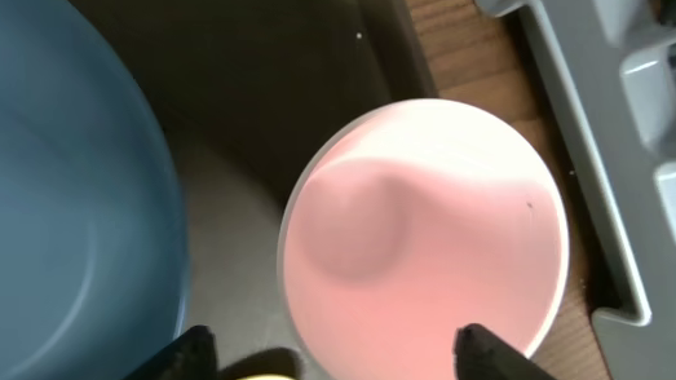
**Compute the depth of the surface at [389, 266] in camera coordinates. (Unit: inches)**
It's about 6.4 inches away.

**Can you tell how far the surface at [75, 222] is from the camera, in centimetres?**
It's about 16.0 centimetres away.

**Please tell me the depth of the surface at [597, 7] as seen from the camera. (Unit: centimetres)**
I'd say 14.6 centimetres.

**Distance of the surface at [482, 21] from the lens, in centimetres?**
19.7 centimetres from the camera.

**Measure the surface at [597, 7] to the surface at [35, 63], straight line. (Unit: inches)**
About 7.8 inches apart.

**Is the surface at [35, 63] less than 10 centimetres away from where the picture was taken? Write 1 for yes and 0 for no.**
0

